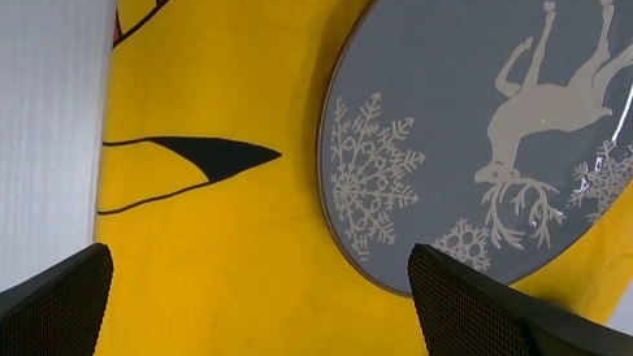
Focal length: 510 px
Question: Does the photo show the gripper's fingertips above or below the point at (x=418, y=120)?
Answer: In the photo, the gripper's fingertips are below the point at (x=418, y=120).

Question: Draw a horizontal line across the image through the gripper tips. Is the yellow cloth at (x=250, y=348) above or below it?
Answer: The yellow cloth at (x=250, y=348) appears below the gripper tips in the image.

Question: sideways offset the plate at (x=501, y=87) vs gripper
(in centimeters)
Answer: 12.3 cm to the right, more or less.

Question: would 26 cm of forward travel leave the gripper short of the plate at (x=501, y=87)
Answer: No.

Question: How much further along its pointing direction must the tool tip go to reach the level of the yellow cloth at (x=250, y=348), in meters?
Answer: The yellow cloth at (x=250, y=348): 0.039 m.

